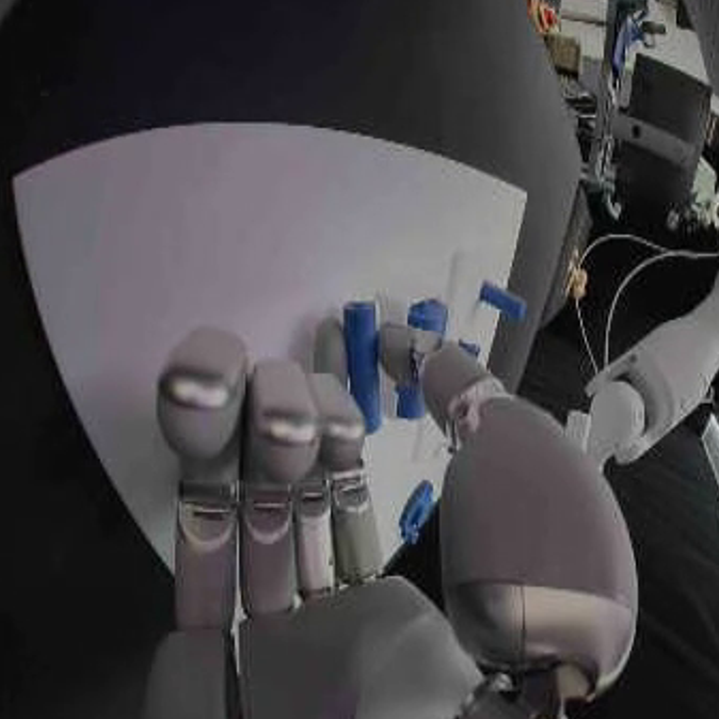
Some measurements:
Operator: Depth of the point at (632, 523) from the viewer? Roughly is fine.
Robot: About 91 centimetres
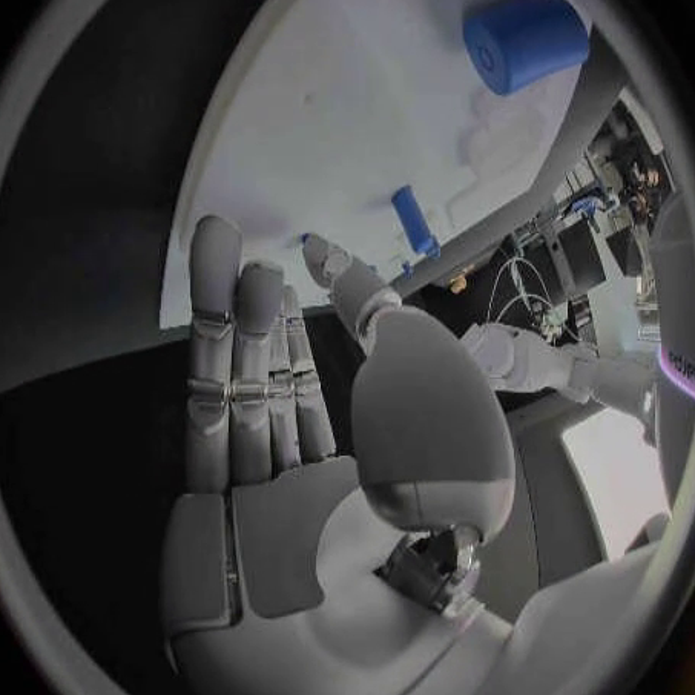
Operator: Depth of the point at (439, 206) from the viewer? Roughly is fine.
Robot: About 20 centimetres
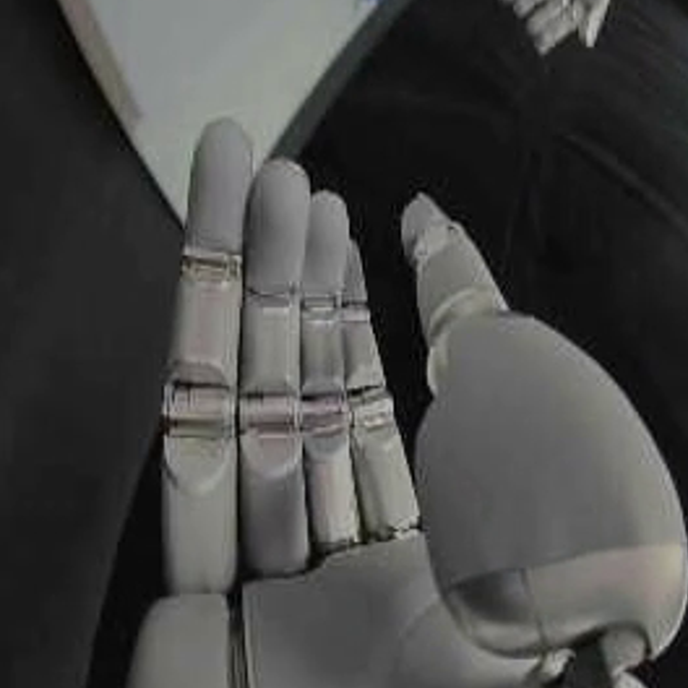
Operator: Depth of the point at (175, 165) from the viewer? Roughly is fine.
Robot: About 18 centimetres
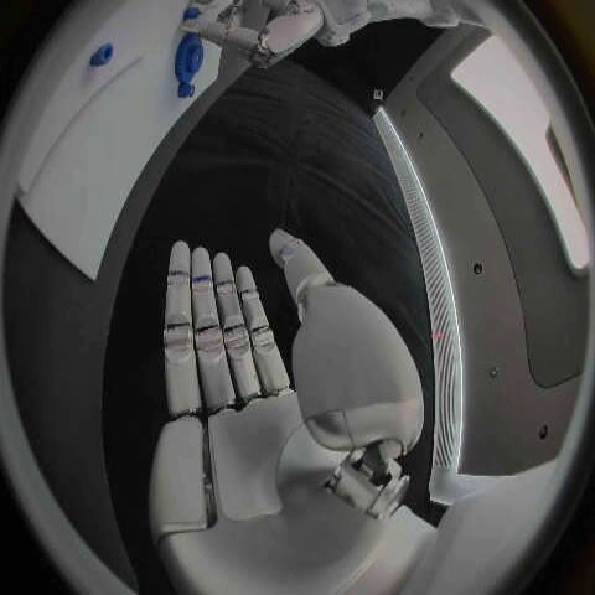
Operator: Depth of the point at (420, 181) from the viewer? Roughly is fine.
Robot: About 139 centimetres
